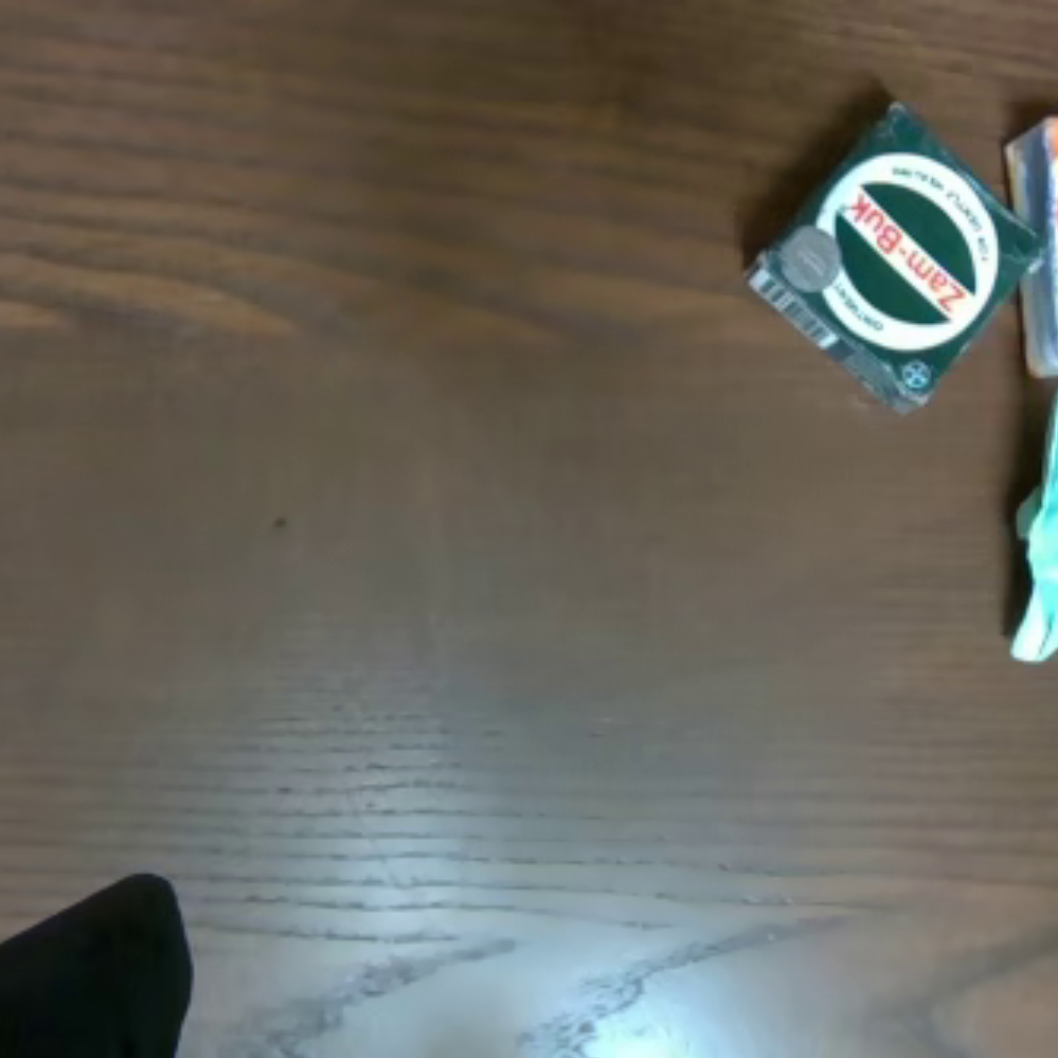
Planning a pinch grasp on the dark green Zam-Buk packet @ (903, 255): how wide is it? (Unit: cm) 6.2 centimeters
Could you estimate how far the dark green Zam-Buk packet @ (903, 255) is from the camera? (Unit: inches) 11.7 inches
